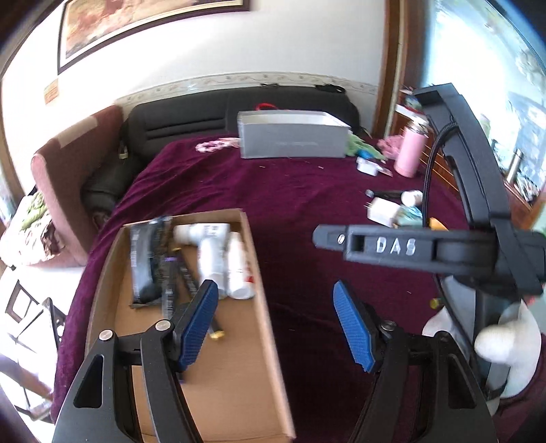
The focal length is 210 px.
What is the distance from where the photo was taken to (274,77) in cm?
132.5

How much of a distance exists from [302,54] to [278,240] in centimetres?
169.3

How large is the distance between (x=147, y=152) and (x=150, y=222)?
1.310 meters

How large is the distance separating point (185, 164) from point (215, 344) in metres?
0.458

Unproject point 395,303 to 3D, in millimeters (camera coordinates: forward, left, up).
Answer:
(230, -160, -97)

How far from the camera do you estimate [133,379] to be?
141 mm

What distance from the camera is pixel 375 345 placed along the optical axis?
0.213ft

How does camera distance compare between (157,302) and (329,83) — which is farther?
(329,83)

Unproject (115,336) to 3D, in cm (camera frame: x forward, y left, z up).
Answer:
(6.2, 6.8, -4.6)

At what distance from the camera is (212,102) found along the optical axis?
1.218m

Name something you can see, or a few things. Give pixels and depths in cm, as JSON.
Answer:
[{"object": "white bottle", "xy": [239, 269], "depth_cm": 23.2}, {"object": "white massage gun", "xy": [212, 249], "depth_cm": 24.6}, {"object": "cardboard box", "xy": [262, 307], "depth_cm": 19.3}]

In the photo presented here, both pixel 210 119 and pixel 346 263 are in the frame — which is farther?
pixel 210 119

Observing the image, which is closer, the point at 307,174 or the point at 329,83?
the point at 307,174

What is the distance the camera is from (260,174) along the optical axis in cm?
44.9

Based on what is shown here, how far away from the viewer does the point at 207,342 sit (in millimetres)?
189

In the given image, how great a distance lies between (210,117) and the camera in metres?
1.252

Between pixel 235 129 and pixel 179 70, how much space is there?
742 mm

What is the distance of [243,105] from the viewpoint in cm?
125.0
